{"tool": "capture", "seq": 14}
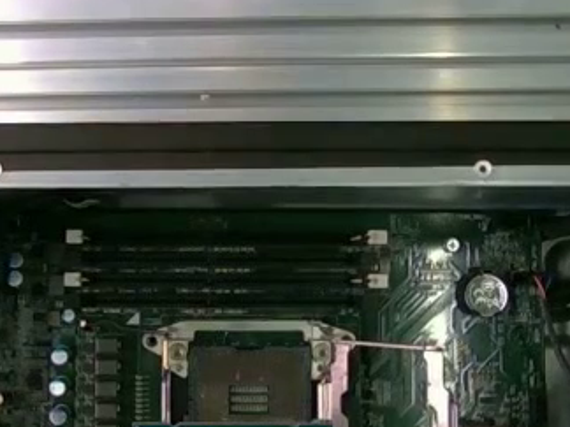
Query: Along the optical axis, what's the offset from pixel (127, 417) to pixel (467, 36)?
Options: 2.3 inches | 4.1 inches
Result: 2.3 inches
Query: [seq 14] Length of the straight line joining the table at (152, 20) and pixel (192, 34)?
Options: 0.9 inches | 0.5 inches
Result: 0.9 inches
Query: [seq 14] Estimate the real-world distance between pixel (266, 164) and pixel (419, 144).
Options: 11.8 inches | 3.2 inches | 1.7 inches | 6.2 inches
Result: 1.7 inches
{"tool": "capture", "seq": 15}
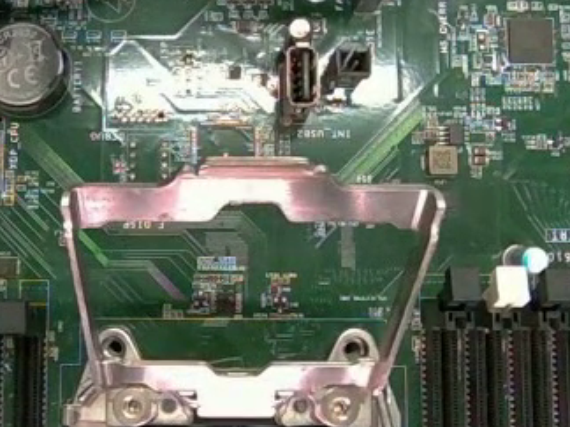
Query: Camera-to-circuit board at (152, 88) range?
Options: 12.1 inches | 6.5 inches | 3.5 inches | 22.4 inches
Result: 6.5 inches
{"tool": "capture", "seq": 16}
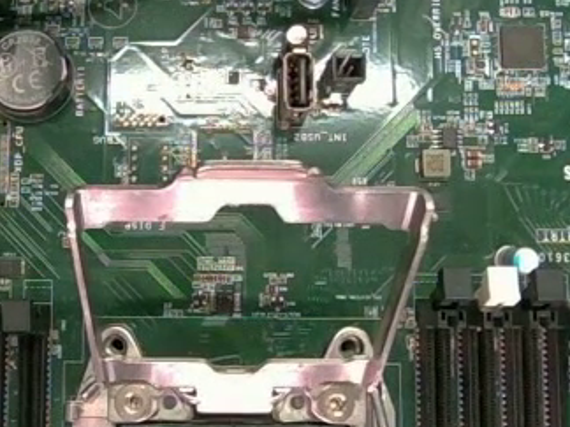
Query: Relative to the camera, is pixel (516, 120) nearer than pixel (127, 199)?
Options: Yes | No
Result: No
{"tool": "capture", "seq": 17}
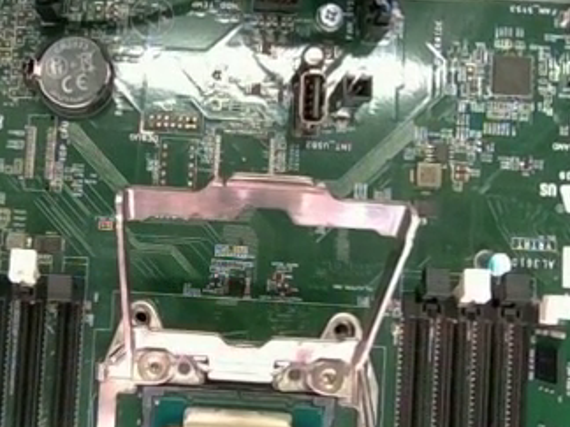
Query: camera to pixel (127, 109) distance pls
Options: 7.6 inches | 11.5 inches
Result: 7.6 inches
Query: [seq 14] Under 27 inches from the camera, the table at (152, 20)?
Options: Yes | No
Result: Yes
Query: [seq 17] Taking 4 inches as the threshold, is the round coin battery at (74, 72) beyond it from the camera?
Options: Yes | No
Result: Yes
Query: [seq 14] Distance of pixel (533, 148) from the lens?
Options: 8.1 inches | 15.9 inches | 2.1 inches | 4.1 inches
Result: 8.1 inches
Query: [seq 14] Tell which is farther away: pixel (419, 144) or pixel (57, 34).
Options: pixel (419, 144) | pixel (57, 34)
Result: pixel (57, 34)
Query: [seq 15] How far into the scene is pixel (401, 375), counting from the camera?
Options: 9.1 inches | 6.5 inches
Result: 6.5 inches
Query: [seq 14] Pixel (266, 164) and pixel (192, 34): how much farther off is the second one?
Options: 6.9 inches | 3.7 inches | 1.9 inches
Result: 6.9 inches
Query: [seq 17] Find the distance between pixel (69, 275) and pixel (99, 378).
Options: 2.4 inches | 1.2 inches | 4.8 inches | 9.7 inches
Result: 1.2 inches
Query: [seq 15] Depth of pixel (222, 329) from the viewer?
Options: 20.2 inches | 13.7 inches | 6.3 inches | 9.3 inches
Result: 6.3 inches
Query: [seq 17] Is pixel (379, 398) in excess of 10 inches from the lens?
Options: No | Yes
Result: No
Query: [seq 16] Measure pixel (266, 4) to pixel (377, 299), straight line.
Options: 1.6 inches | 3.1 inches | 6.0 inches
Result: 3.1 inches
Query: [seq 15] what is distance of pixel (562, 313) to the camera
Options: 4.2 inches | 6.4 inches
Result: 6.4 inches
